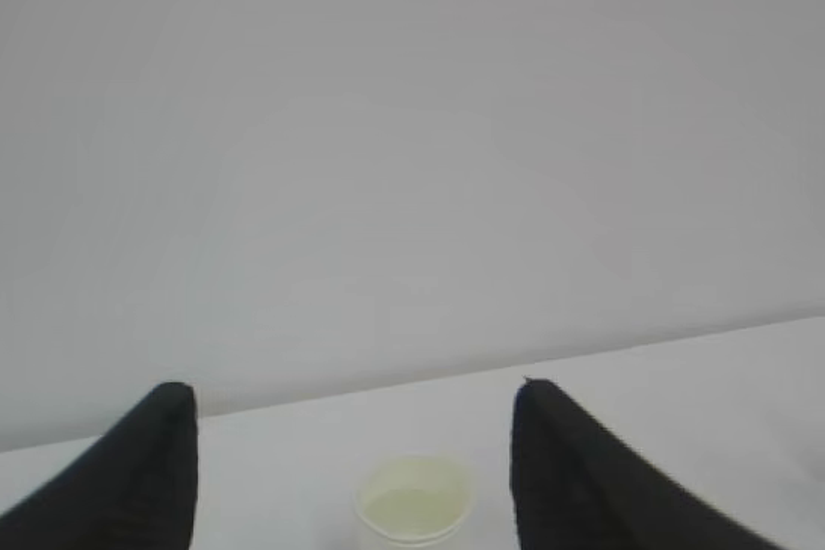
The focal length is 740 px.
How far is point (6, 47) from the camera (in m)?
0.537
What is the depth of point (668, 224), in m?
0.744
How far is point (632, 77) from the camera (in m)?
0.665
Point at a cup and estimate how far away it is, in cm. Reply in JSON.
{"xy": [413, 503], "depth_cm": 48.7}
